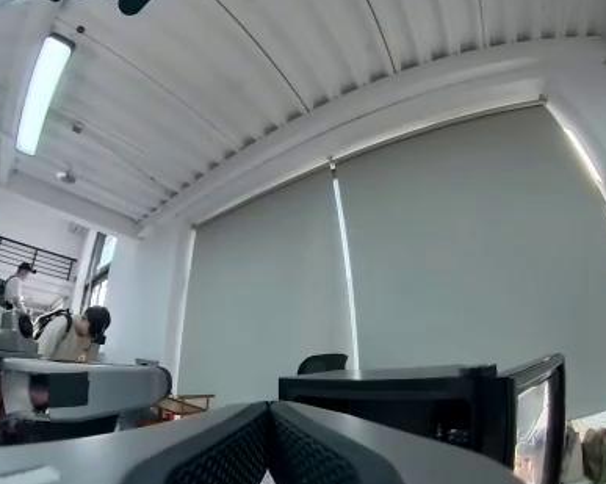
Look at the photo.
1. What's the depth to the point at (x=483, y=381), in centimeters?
Maybe 24.9 cm.
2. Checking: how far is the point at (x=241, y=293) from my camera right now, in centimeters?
The depth is 185.9 cm.
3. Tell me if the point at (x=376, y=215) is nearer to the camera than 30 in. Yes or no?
no
